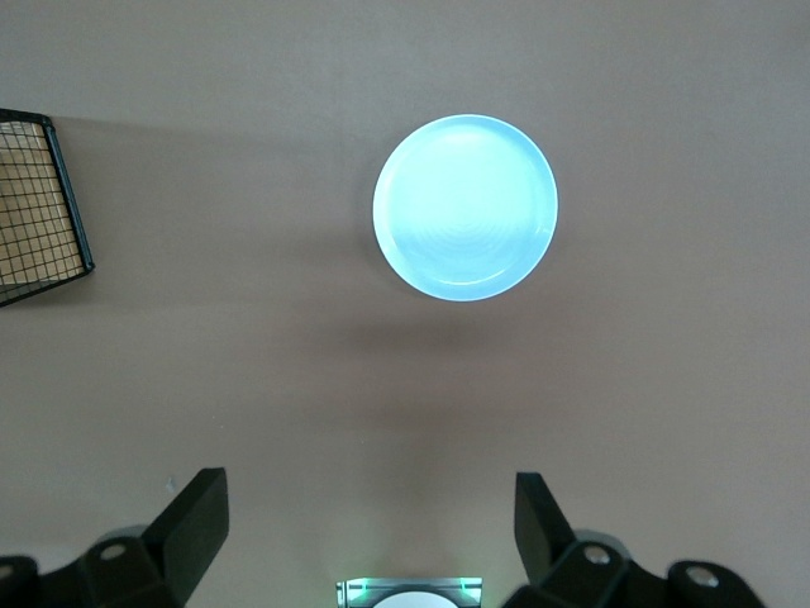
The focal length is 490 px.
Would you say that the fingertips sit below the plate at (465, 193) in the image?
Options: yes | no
yes

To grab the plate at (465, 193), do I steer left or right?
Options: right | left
right

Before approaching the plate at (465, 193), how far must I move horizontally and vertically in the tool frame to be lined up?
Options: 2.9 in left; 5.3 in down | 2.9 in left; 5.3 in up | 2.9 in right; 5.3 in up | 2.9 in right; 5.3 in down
2.9 in right; 5.3 in up

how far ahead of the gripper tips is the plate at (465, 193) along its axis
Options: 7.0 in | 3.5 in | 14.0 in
14.0 in

